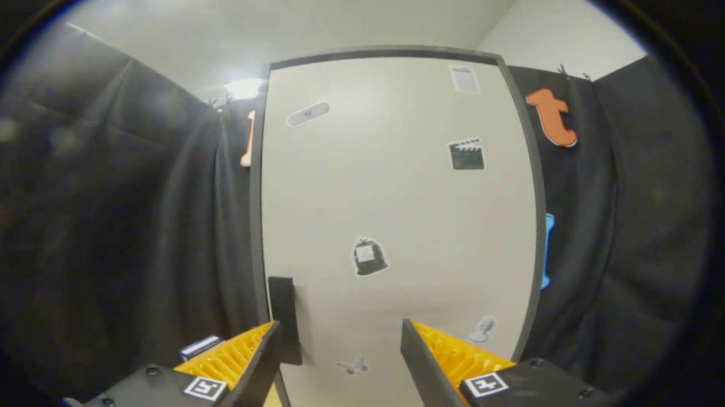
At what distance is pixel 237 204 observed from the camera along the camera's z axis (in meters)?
0.990

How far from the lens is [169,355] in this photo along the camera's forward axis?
57.7 cm

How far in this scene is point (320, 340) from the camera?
275 mm

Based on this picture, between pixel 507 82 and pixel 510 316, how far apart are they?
1.262ft

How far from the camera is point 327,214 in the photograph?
29.4cm

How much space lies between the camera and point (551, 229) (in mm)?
756

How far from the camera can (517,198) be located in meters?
0.276

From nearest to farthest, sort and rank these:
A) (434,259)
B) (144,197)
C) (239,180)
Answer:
1. (434,259)
2. (144,197)
3. (239,180)

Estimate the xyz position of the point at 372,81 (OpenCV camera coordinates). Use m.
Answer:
(0.016, -0.194, 0.311)

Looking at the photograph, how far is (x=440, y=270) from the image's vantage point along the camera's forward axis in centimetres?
27.5

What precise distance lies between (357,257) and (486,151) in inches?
8.65

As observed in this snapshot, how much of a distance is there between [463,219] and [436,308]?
12.7 cm

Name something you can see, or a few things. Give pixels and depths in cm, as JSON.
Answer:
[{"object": "shoe cabinet", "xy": [395, 245], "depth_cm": 28.3}, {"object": "dark handle", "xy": [285, 319], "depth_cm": 27.6}]

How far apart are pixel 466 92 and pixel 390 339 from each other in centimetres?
39.0

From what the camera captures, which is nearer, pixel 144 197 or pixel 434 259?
pixel 434 259

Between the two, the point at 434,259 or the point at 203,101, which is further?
the point at 203,101

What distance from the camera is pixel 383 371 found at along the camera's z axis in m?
0.265

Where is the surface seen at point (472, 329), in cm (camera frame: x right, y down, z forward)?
(14.5, 18.1, 26.3)
